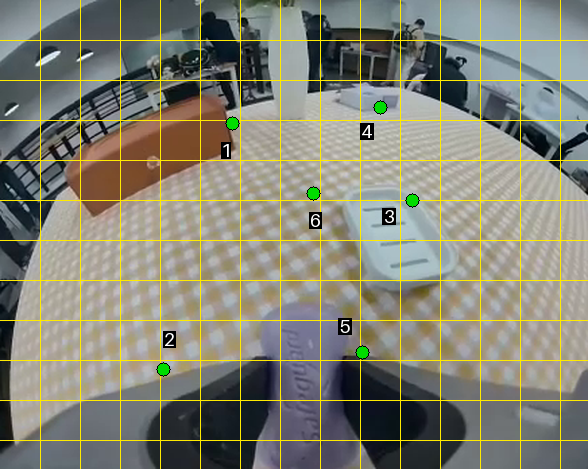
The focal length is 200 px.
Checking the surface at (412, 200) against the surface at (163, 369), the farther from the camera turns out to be the surface at (412, 200).
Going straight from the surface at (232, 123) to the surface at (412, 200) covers 414 mm.
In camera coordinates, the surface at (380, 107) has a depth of 480 mm.
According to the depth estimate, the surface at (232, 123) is 433 mm from the camera.
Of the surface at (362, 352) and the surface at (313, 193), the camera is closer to the surface at (362, 352).
